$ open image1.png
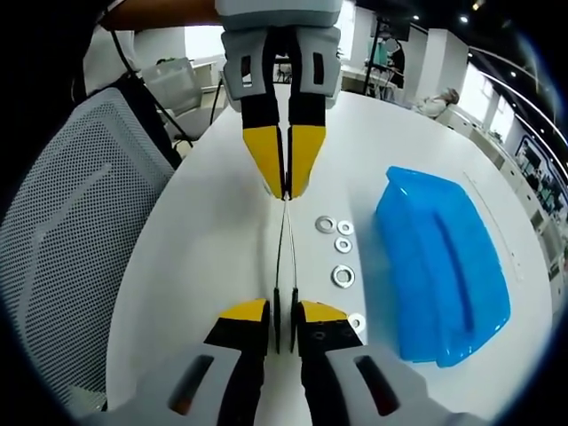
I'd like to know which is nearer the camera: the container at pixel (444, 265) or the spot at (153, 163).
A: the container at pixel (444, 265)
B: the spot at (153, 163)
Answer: A
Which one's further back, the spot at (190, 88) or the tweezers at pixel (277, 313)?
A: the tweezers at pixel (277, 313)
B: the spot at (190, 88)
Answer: B
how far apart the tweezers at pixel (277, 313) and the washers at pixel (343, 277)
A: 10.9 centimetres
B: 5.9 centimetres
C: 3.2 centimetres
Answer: B
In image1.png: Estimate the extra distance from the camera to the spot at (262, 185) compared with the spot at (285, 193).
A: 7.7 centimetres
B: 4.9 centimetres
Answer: A
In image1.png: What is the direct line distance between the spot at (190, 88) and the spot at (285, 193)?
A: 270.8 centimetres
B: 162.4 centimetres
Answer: B
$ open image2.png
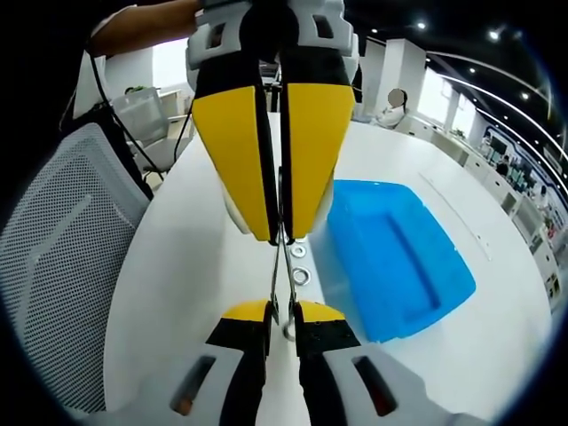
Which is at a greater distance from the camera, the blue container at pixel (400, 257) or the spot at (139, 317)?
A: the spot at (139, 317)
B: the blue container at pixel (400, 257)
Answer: B
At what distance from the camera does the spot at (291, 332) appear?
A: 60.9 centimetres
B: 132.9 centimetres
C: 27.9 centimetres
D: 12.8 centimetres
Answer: D
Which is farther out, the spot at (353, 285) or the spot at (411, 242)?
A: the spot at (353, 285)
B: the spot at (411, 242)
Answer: B
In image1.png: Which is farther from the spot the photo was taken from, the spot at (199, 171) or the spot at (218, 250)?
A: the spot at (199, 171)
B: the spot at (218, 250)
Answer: A
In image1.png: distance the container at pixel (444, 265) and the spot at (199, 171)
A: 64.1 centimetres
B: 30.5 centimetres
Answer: B
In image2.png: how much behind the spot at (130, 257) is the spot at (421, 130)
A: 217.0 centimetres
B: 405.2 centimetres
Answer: A
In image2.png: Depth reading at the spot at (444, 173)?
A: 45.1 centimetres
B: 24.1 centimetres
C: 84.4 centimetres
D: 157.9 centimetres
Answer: A
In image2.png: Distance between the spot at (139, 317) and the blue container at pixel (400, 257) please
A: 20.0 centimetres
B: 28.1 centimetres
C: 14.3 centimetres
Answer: B
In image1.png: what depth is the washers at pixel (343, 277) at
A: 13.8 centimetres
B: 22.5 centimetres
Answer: A
